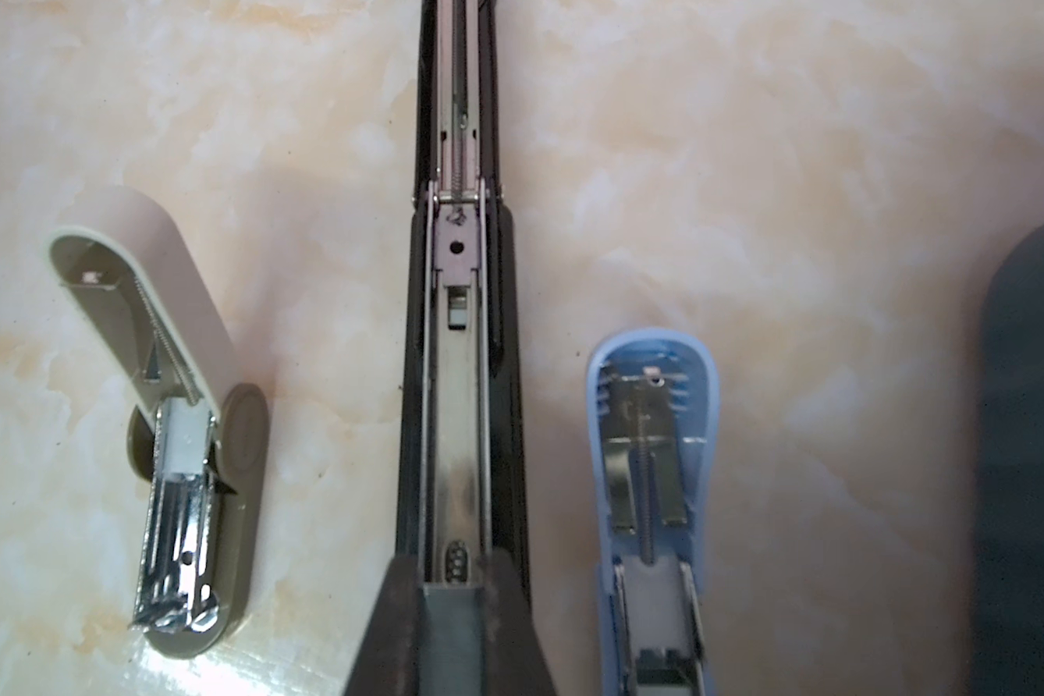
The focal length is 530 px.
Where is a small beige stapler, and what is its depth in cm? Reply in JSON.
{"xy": [123, 266], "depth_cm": 10.7}
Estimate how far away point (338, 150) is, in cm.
18.2
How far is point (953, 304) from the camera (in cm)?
14.5
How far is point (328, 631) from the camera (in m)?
0.141
